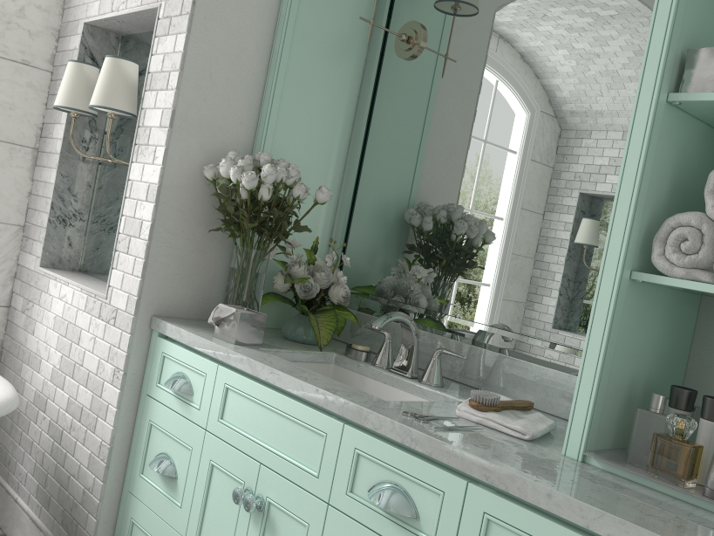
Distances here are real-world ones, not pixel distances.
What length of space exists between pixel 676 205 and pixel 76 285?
2.22m

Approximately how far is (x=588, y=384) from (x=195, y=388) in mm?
1263

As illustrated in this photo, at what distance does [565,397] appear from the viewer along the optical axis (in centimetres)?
232

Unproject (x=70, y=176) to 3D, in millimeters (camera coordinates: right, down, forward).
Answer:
(-1277, -406, 3381)

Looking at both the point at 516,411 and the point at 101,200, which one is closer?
the point at 516,411

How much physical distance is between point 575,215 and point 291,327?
1063 millimetres

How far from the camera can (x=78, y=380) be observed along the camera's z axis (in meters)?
2.94

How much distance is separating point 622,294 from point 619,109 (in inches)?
29.8

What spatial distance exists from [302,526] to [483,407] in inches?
22.5

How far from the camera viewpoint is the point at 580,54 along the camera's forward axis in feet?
7.99

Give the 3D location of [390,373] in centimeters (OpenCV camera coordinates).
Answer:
(11, 34, 254)

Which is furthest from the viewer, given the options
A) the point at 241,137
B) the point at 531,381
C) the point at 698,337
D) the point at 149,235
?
the point at 241,137

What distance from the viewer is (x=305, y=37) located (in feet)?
9.58

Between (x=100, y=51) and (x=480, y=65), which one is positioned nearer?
(x=480, y=65)

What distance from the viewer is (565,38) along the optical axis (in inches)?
97.7

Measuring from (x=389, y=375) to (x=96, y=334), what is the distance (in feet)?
3.75

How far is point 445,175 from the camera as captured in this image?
277 cm

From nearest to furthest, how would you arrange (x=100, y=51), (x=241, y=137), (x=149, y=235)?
(x=149, y=235)
(x=241, y=137)
(x=100, y=51)

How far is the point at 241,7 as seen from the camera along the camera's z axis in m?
2.78

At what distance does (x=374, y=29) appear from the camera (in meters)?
3.12

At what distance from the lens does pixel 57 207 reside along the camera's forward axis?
336cm

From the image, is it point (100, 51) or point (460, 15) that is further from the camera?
point (100, 51)

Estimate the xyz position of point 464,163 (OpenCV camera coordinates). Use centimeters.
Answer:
(37, -36, 272)
